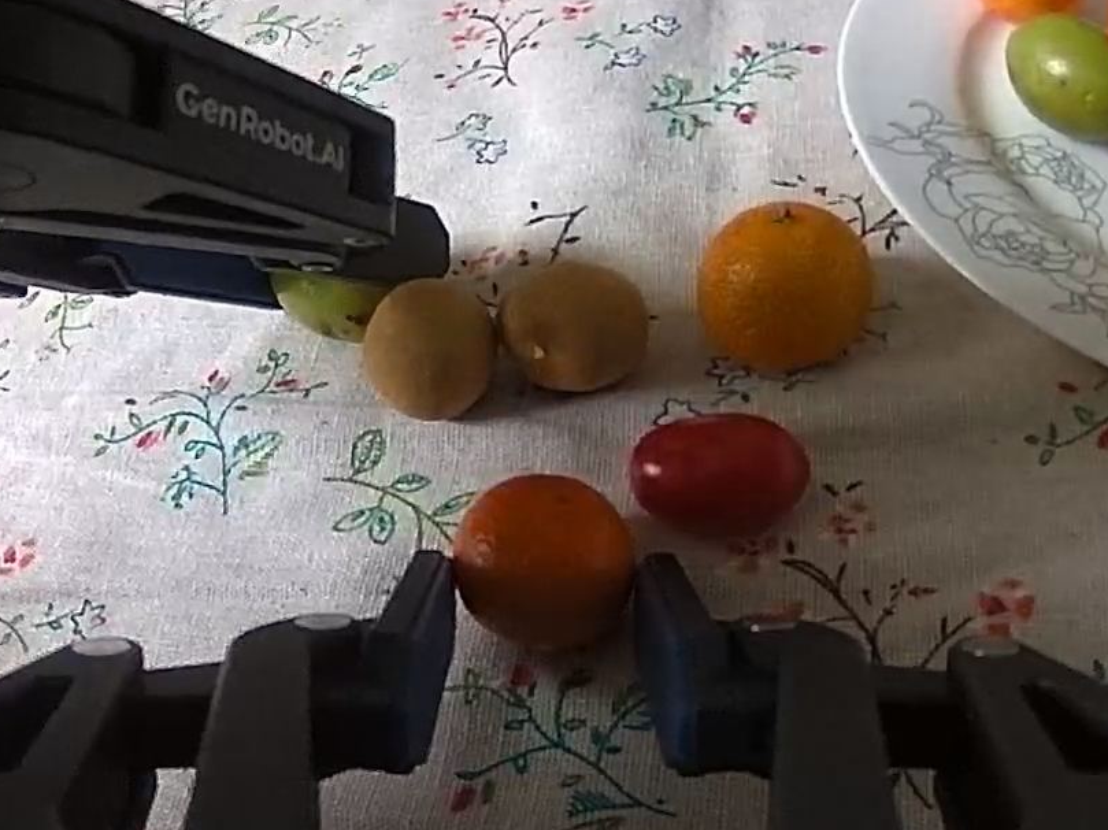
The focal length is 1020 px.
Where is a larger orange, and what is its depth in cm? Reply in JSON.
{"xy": [781, 286], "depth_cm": 18.3}
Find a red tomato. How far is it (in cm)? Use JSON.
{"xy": [718, 467], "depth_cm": 16.9}
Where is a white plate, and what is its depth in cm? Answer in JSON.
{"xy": [1030, 252], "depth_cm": 18.6}
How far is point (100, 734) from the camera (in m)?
0.074
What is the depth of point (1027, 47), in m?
0.209
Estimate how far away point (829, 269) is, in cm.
18.3
